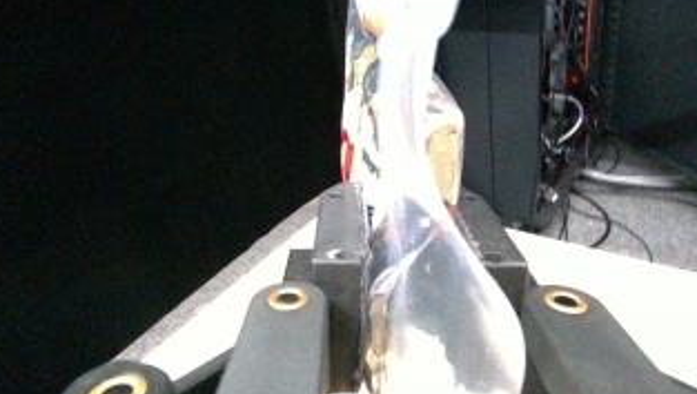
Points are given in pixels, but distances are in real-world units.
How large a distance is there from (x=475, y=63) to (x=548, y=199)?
0.461 metres

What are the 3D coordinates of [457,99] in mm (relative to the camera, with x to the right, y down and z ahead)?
(291, -262, 1286)

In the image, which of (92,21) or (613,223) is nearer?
(92,21)

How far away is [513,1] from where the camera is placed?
108.3 cm

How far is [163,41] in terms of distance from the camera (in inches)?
34.64

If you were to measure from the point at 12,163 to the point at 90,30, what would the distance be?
0.244 meters

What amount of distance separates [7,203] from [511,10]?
1.055 metres

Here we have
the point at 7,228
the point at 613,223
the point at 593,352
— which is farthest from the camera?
the point at 613,223

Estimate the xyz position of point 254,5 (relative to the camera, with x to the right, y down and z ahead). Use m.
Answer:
(-0.202, -0.415, 1.036)

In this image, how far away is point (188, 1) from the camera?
0.907m

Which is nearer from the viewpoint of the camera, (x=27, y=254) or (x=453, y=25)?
(x=27, y=254)

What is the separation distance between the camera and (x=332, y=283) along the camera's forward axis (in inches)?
3.20

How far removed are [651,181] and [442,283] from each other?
1760mm

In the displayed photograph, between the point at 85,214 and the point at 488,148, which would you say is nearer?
the point at 85,214

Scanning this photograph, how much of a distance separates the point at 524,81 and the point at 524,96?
40mm

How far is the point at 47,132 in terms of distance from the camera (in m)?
0.747

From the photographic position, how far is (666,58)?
4.381 ft

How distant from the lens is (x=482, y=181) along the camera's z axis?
138.2cm

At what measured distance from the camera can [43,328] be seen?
77.4 centimetres

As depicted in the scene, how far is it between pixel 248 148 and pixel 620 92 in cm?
122.3

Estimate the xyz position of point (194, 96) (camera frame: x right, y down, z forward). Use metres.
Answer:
(-0.303, -0.198, 0.949)

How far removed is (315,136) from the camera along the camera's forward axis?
1222 millimetres

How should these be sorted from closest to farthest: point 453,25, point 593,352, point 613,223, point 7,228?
point 593,352
point 7,228
point 453,25
point 613,223
